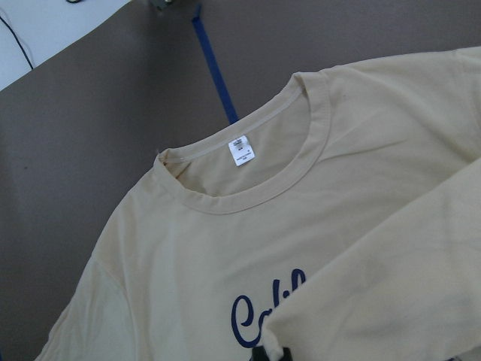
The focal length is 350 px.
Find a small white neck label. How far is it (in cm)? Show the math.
Position in the image: (241, 150)
Endpoints: (235, 139), (246, 162)
Size in pixels = √((246 − 235)² + (162 − 139)²) = 25 px
Physical size ≈ 2.6 cm
Distance from the camera = focal length × physical size / size in pixels = 350 × 2.6 / 25 = 36.4 cm
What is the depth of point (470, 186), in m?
0.249
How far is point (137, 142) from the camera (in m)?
0.389
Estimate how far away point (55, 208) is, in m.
0.422
